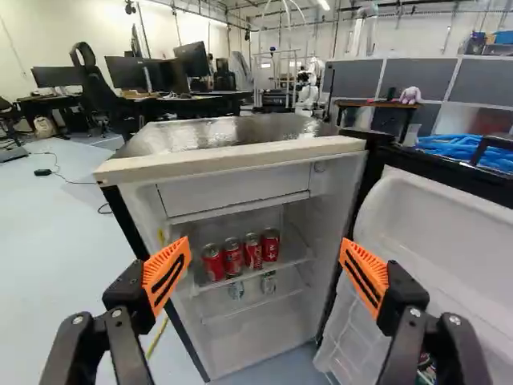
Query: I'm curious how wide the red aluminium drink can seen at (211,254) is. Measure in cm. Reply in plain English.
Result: A gripper closing on the red aluminium drink can seen at (211,254) needs an opening of about 5.2 centimetres.
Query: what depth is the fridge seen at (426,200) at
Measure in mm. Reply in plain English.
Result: The fridge seen at (426,200) has a depth from the camera of 301 millimetres.
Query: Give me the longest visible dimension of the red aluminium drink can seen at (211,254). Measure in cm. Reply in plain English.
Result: The estimated length of the red aluminium drink can seen at (211,254) is 11.0 centimetres.
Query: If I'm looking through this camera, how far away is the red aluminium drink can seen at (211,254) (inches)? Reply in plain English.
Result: The red aluminium drink can seen at (211,254) is at a depth of 20.6 inches.
